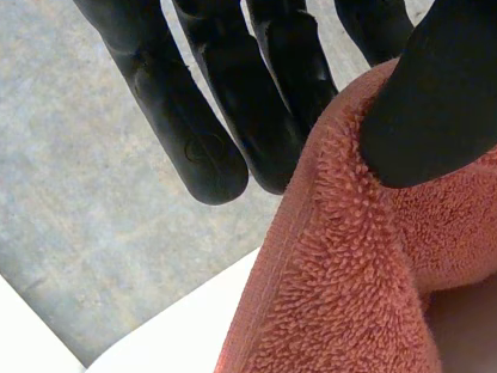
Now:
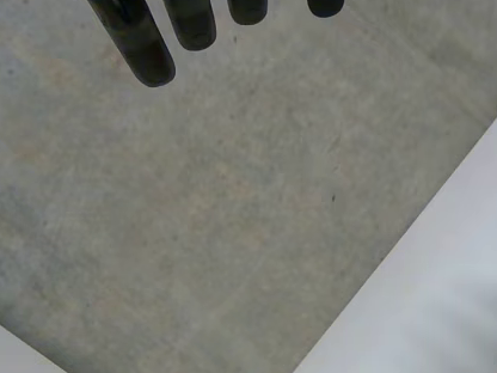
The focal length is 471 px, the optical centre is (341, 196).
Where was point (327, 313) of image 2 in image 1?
[217, 264]
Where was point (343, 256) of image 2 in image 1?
[244, 223]
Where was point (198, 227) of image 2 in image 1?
[129, 163]
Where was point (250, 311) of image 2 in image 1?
[153, 244]
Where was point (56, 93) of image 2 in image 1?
[34, 10]
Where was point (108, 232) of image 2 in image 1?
[48, 143]
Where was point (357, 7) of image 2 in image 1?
[320, 23]
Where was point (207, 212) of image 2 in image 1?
[140, 153]
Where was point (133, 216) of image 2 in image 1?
[74, 137]
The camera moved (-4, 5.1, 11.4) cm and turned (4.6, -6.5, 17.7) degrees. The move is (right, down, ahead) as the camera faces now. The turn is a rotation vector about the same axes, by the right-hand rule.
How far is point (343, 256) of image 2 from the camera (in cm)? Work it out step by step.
In image 1: (244, 223)
Lens distortion: small
Corrected for the turn = (244, 223) rotated by (-4.6, 6.5, -17.7) degrees = (316, 280)
Shift in x = 316 − 343 = -27 px
Pixels from centre = 316 − 341 = -25 px
Depth = (focal length × move right − pixels from centre × move ahead) / shift = (471 × (-4) − (-25) × 11.4) / (-27) = (-1884 − (-285)) / (-27) = -1599 / (-27) = 59.2 cm
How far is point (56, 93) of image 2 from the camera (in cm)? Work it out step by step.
In image 1: (34, 10)
Lens distortion: small
Corrected for the turn = (34, 10) rotated by (-4.6, 6.5, -17.7) degrees = (78, 147)
Shift in y = 147 − 93 = 54 px
Pixels from centre = 147 − 196 = -49 px
Depth = (focal length × move down − pixels from centre × move ahead) / shift = (471 × 5.1 − (-49) × 11.4) / 54 = (2402.1 − (-558.6)) / 54 = 2960.7 / 54 = 54.8 cm
